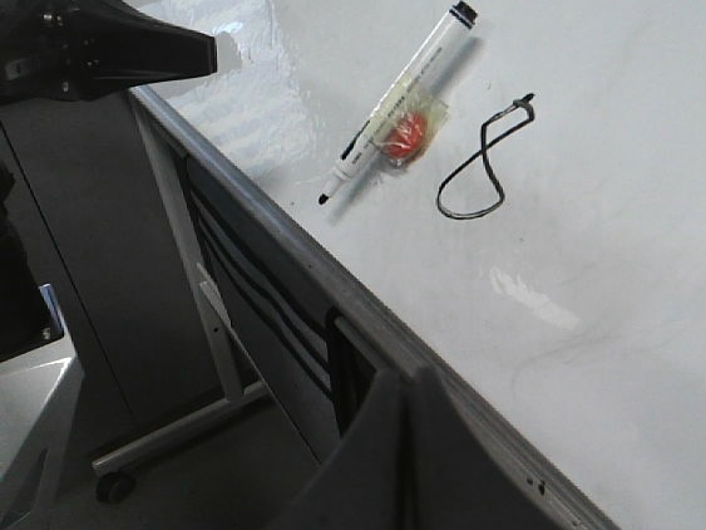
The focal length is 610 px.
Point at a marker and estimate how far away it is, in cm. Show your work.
Pixel: (442, 45)
Opposite edges: (323, 204), (471, 8)
Size in pixels = √((471 - 323)² + (204 - 8)²) = 246 px
Actual size ≈ 14.6 cm
Distance from the camera = focal length · actual size / size in pixels = 610 · 14.6 / 246 = 36.2 cm
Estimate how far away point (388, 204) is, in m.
0.350
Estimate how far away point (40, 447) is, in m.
0.452
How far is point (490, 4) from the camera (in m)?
0.338
